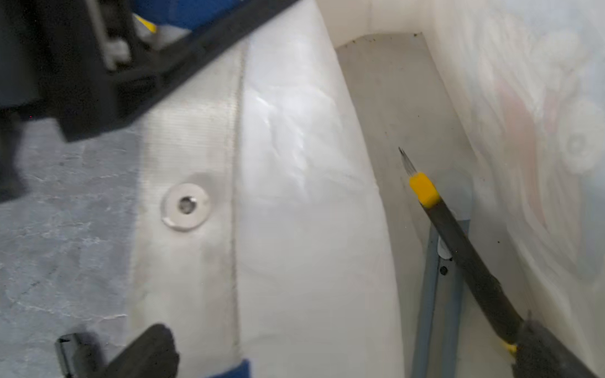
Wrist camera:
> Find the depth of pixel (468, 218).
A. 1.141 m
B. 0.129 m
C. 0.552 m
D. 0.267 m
D.
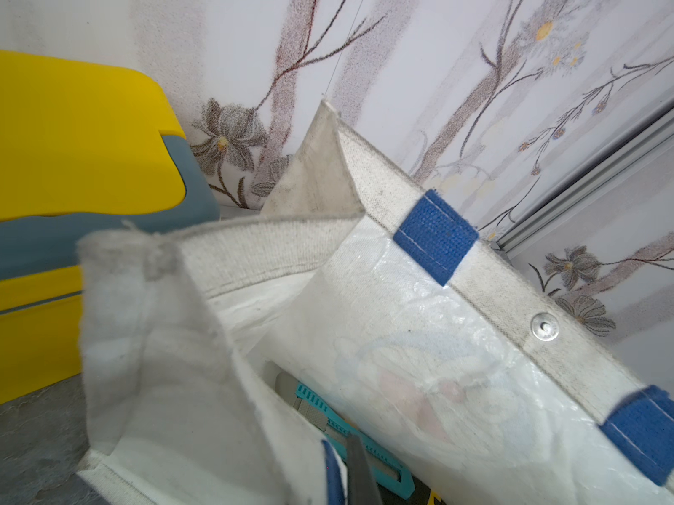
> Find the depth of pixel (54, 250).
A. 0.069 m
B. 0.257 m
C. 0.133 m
C.
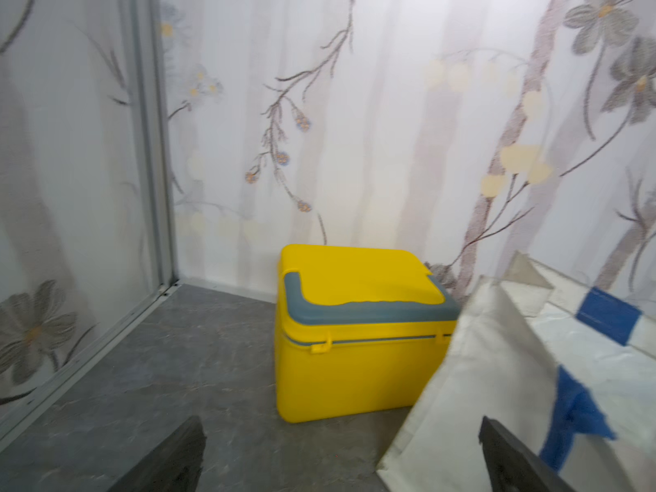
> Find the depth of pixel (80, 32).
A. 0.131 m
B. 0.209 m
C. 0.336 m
C.
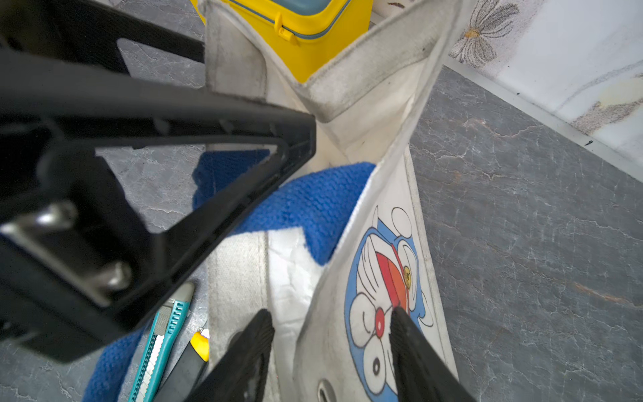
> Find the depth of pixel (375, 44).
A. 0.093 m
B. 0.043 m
A.
